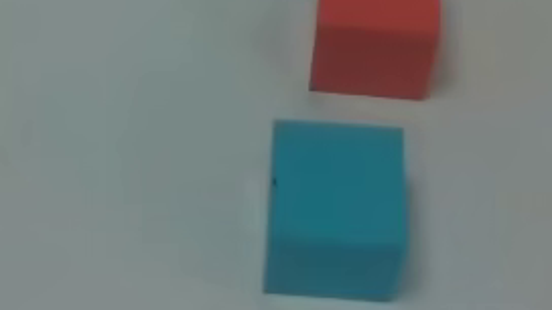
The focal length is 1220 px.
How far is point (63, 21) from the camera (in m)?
0.438
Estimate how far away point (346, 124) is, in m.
0.367
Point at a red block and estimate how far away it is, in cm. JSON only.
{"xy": [374, 17], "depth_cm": 38.5}
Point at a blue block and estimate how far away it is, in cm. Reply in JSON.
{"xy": [333, 209], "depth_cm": 34.9}
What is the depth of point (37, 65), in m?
0.426
